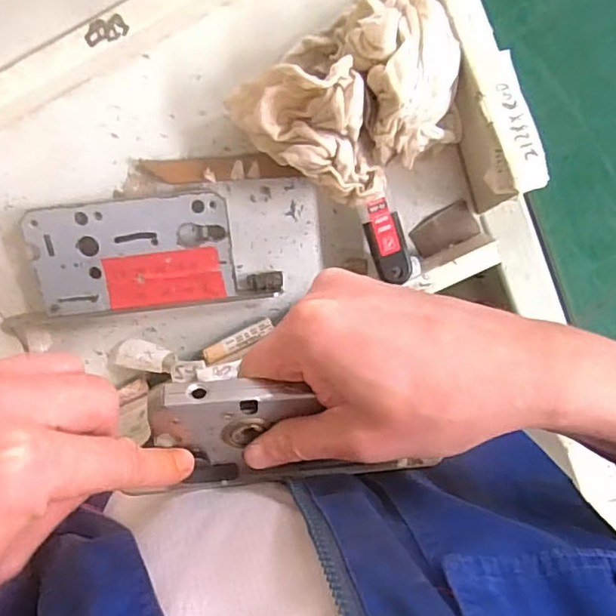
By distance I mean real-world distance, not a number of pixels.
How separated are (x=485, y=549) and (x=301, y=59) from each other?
0.32 m

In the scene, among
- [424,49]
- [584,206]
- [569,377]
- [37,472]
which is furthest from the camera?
[584,206]

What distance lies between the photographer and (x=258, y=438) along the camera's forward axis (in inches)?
10.10

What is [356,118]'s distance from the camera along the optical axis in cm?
35.5

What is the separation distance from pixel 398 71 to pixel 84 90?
20.5 cm

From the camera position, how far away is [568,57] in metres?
0.61

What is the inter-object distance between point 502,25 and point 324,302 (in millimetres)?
494

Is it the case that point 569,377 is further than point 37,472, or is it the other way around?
point 569,377

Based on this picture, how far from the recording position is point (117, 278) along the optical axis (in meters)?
0.42

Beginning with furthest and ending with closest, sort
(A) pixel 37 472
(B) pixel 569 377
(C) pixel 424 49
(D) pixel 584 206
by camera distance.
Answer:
(D) pixel 584 206
(C) pixel 424 49
(B) pixel 569 377
(A) pixel 37 472

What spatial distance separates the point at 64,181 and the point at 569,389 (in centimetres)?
35.9

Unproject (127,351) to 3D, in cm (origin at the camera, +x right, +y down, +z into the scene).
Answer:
(-14.2, 3.7, 43.7)

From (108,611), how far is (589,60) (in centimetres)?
64.9

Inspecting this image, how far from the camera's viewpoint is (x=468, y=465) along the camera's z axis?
323mm

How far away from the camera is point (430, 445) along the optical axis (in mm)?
217

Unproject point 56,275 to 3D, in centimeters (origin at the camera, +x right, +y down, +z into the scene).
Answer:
(-18.2, -2.0, 41.0)

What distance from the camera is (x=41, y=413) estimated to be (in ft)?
0.64

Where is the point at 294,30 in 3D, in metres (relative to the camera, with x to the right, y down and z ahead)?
(-0.010, -0.175, 0.403)

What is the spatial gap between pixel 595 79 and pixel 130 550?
24.49 inches

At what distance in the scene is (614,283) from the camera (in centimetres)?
63.7

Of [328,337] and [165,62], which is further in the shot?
[165,62]

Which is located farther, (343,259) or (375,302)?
(343,259)

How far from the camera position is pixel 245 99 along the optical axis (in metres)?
0.38
